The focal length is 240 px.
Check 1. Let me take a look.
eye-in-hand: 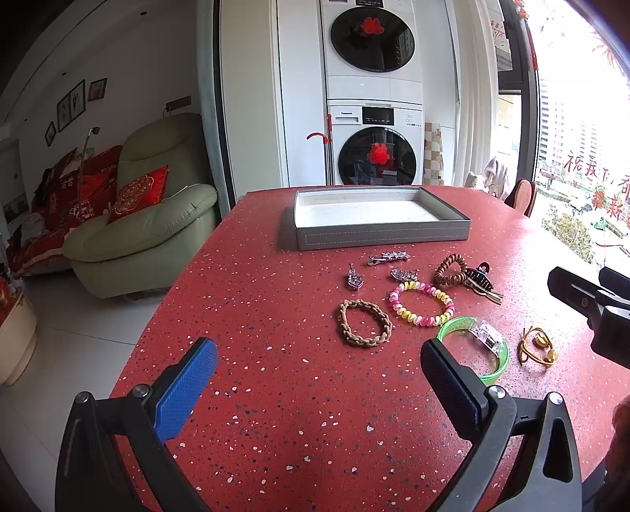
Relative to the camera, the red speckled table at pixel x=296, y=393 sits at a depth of 17.0 cm.
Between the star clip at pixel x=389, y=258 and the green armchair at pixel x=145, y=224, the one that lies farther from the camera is the green armchair.
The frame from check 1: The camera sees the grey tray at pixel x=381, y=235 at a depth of 34.8 cm.
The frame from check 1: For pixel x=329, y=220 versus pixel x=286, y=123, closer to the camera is pixel x=329, y=220.
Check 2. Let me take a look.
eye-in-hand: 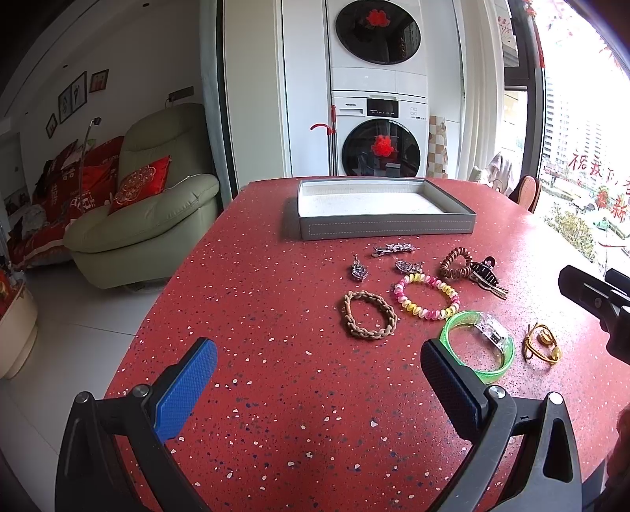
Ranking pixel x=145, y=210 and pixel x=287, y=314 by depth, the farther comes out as pixel x=145, y=210.
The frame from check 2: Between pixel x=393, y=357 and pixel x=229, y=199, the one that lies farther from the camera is pixel x=229, y=199.
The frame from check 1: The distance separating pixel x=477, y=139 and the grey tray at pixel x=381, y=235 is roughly 126.6 cm.
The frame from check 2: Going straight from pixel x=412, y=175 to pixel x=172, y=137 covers 160.1 cm.
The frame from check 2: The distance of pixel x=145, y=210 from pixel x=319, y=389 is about 112.5 cm.
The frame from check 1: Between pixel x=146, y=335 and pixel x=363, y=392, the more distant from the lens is pixel x=146, y=335.
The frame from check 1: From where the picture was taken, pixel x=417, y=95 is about 110.5 cm away.
